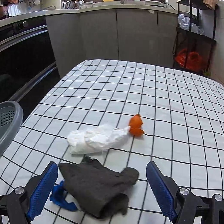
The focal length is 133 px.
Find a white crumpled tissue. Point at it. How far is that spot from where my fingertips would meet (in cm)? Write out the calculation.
Where the fingertips would meet: at (103, 168), depth ≈ 12.9 cm
White crumpled tissue: at (95, 140), depth ≈ 22.1 cm
Ahead = object depth − fingertip depth = 22.1 − 12.9 = 9.2 cm
Right of the fingertips ≈ -1.3 cm
Down from the fingertips ≈ -2.3 cm
Distance = √(ahead² + right² + down²) = √(9.2² + (-1.3)² + (-2.3)²) = 9.6 cm
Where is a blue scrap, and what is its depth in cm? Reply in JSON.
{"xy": [60, 197], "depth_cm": 17.6}
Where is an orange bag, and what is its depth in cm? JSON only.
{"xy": [190, 59], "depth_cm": 62.7}
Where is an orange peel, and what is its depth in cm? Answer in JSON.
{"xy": [136, 125], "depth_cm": 24.3}
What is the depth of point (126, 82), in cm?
39.4
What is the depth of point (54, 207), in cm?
17.2
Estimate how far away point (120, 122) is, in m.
0.278
